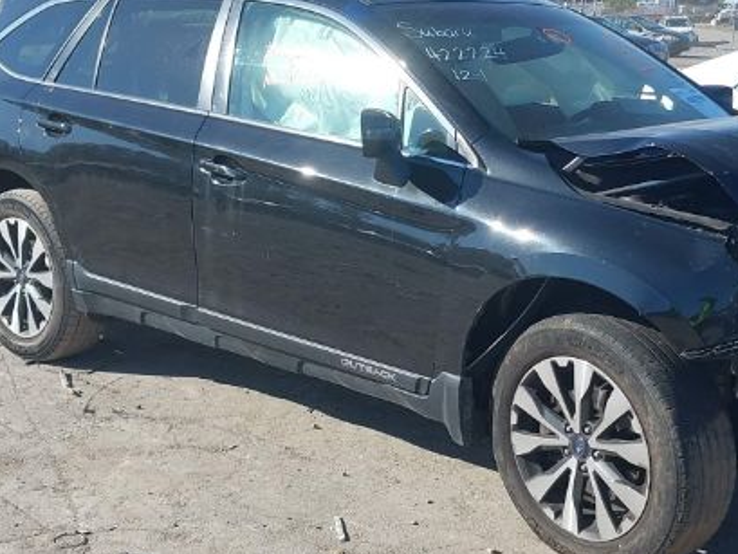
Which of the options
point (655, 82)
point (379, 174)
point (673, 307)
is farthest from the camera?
point (655, 82)

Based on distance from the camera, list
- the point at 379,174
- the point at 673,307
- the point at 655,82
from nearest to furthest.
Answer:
the point at 673,307 → the point at 379,174 → the point at 655,82

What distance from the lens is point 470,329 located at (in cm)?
450

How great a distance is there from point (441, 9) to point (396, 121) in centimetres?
90

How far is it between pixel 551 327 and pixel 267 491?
1.39 m

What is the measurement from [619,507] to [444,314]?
3.05 feet

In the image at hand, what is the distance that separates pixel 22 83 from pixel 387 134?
2501 millimetres

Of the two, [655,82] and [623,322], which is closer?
[623,322]

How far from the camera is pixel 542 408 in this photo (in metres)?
4.28

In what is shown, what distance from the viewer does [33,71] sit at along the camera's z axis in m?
6.24

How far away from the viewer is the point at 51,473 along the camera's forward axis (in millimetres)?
5064

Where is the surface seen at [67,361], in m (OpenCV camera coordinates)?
(-1.53, 0.43, 6.45)

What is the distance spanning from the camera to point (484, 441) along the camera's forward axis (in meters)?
5.34

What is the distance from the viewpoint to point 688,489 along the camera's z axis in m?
3.89

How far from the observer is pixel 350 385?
16.3ft

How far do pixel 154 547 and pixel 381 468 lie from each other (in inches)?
42.6

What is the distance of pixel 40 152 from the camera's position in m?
6.02

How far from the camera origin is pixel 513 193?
173 inches

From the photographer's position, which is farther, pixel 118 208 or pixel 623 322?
pixel 118 208

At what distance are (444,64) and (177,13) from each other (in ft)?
4.81

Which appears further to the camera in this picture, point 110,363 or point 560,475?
point 110,363

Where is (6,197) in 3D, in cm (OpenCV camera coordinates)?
(-179, -39, 625)

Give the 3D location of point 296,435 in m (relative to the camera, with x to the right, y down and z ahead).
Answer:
(-0.31, 0.69, 5.48)
